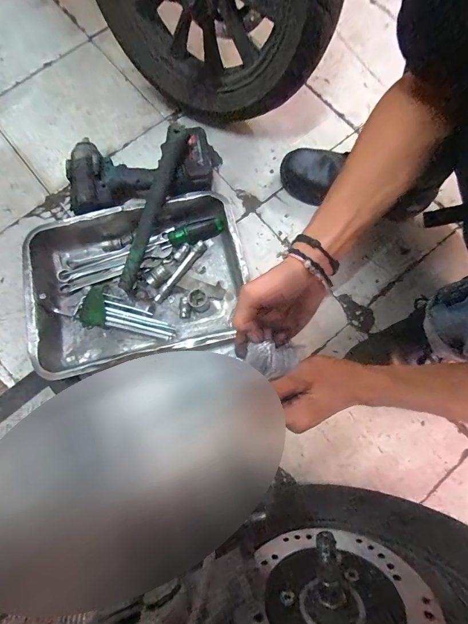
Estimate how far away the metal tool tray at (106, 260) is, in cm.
59.5
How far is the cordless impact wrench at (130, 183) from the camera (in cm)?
63.7
